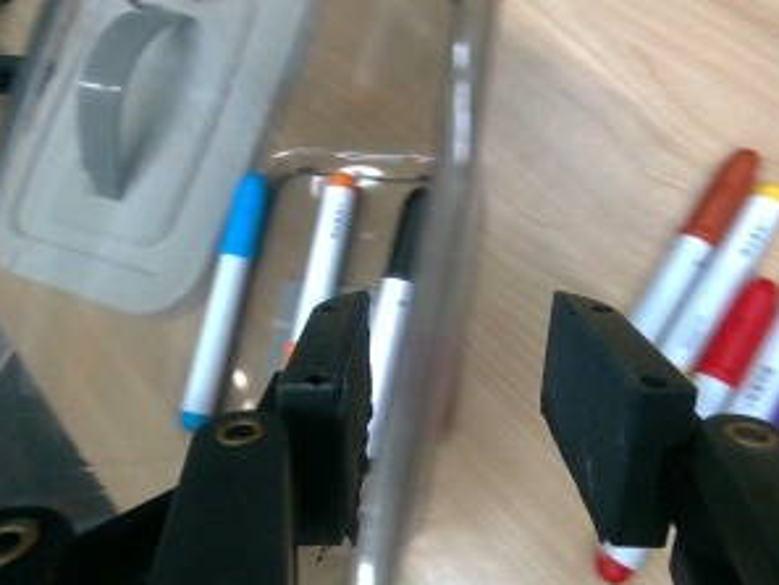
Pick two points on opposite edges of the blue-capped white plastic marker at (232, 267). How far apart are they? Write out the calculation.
Real size ~ 13.5 cm
Edge pixels: (190, 429), (258, 173)
Size in the image = sqrt((258 - 190)**2 + (429 - 173)**2) = 265 px
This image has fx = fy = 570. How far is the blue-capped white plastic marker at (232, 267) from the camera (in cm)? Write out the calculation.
Depth = focal length * real size / size in the image = 570 * 13.5 / 265 = 29.0 cm
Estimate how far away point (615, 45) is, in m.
0.28
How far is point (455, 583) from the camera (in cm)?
24.6
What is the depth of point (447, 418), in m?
0.26
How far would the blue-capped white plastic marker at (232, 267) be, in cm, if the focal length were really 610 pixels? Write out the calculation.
Depth = focal length * real size / size in the image = 610 * 13.5 / 265 = 31.1 cm
